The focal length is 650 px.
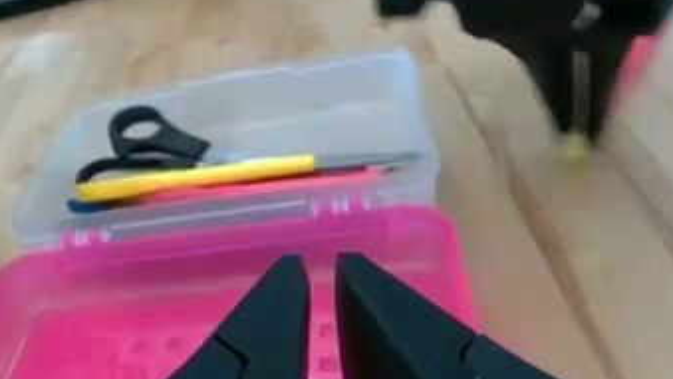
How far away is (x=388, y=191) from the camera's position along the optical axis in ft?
0.960

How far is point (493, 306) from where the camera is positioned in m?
0.275

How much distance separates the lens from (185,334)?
0.284 meters

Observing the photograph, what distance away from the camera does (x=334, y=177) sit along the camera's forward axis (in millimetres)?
326

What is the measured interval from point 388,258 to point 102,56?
35.9 centimetres

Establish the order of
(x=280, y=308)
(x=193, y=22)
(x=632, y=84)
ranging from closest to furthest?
(x=280, y=308) → (x=632, y=84) → (x=193, y=22)

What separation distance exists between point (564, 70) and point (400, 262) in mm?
113

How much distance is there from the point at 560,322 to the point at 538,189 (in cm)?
8.0

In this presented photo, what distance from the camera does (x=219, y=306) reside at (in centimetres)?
29.3

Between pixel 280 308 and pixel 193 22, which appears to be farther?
pixel 193 22

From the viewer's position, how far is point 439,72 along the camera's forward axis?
0.420m

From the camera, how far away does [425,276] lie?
0.287 m

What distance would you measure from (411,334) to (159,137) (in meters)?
0.324

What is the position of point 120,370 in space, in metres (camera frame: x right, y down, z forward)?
(-0.094, 0.079, 0.273)

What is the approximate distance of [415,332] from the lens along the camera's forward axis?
0.079 meters

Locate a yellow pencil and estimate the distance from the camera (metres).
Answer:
(205, 175), 0.338 metres

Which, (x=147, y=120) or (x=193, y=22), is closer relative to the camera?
(x=147, y=120)

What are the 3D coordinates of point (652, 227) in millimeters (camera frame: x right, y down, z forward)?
(134, 16, 294)
